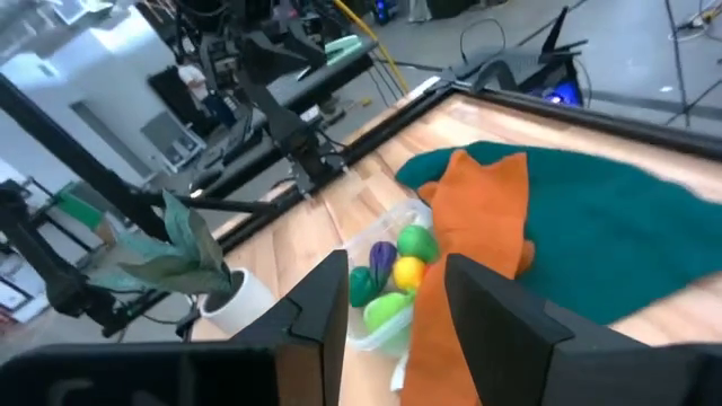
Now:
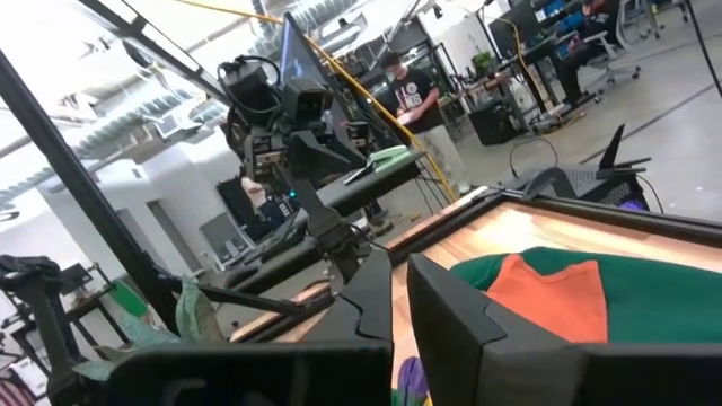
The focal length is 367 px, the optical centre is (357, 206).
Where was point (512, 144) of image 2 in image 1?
[463, 22]
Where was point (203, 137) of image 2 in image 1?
[117, 20]
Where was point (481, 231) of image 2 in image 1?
[432, 125]
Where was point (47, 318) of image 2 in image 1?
[24, 239]
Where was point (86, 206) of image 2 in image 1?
[32, 128]
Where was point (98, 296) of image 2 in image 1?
[45, 210]
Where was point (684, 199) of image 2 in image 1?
[615, 73]
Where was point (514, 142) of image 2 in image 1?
[466, 18]
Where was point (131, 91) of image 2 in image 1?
out of view
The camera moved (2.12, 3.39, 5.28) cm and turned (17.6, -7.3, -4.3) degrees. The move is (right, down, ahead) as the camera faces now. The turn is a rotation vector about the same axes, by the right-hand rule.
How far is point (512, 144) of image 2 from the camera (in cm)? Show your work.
In image 1: (463, 22)
Lens distortion: small
Corrected for the turn = (463, 22) rotated by (-17.6, 7.3, 4.3) degrees = (512, 152)
Disparity in y = 152 - 144 = 8 px, too small to triangulate
Depth by eye ≈ 479.6 cm
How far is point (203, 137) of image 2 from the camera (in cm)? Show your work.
In image 1: (117, 20)
Lens distortion: small
Corrected for the turn = (117, 20) rotated by (-17.6, 7.3, 4.3) degrees = (206, 141)
Disparity in y = 141 - 137 = 4 px, too small to triangulate
Depth by eye ≈ 484.6 cm
